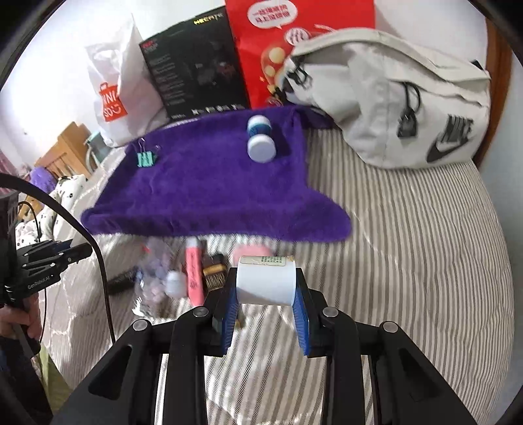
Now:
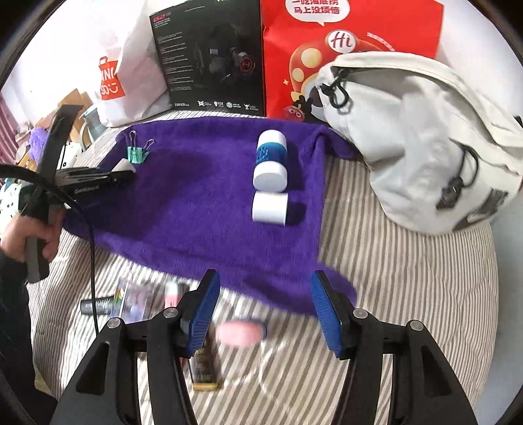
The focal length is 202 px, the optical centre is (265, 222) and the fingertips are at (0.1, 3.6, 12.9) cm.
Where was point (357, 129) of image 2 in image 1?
[319, 97]
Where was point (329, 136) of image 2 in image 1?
[304, 111]
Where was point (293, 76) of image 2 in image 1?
[266, 72]
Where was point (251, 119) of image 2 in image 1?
[239, 112]
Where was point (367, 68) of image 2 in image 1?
[316, 50]
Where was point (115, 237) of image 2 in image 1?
[138, 215]
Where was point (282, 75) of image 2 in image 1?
[257, 74]
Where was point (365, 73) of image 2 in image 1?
[317, 54]
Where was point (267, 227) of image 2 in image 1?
[265, 181]
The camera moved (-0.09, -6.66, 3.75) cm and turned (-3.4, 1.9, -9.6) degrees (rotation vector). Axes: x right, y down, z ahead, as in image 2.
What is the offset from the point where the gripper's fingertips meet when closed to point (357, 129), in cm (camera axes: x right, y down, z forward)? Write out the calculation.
Match in image 1: (319, 97)
Lens distortion: too large to triangulate
Estimated depth ≈ 16.1 cm
Right of the camera ≈ 8.6 cm
Down from the camera ≈ -8.8 cm
Offset = (right, down, depth) - fingertips = (8.6, -8.8, 16.1) - (0.1, 3.6, 12.9) = (8.5, -12.4, 3.2) cm
Between the fingers? no
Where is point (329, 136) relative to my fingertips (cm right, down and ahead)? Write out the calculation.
Match in image 1: (304, 111)
Lens distortion: too large to triangulate
Estimated depth ≈ 22.4 cm
Right of the camera ≈ 8.0 cm
Down from the camera ≈ -10.7 cm
Offset = (right, down, depth) - fingertips = (8.0, -10.7, 22.4) - (0.1, 3.6, 12.9) = (7.9, -14.3, 9.5) cm
Between the fingers? no
